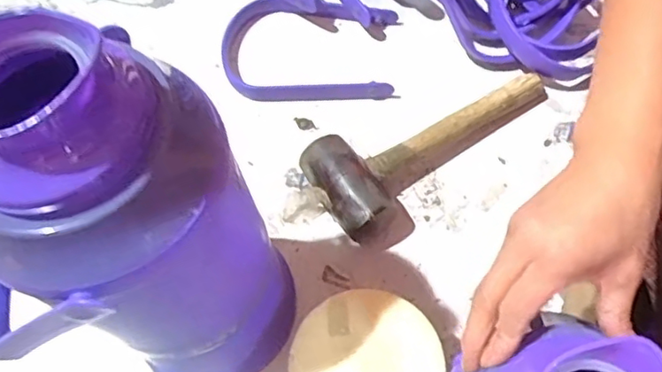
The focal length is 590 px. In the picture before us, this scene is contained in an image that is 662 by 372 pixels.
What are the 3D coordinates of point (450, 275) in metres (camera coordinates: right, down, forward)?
(0.119, 0.089, 0.591)

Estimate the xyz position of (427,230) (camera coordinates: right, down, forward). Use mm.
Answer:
(101, 47, 617)

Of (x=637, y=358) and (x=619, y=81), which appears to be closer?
(x=637, y=358)

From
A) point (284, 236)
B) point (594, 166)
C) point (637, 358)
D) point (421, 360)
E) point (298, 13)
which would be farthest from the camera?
point (298, 13)

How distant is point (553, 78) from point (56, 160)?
54.4cm

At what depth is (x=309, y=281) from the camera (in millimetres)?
602

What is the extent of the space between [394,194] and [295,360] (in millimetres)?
242

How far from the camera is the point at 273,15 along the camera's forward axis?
77.9cm

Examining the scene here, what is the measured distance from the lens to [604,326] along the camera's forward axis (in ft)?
1.179

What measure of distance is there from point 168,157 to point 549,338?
10.38 inches

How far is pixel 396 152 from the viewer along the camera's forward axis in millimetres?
616

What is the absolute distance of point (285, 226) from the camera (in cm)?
62.6

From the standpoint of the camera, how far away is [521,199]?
2.050 ft

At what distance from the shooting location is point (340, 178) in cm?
58.2

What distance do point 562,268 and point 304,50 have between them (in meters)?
0.522

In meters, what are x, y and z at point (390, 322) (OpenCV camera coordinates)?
(0.047, 0.107, 0.464)

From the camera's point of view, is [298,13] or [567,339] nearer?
[567,339]

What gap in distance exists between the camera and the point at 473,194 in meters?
0.633

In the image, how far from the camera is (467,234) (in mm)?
613

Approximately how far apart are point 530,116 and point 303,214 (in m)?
0.280

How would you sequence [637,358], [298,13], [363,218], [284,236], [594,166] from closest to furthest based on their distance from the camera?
[637,358]
[594,166]
[363,218]
[284,236]
[298,13]

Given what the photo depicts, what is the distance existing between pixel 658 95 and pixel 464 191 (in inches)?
11.53
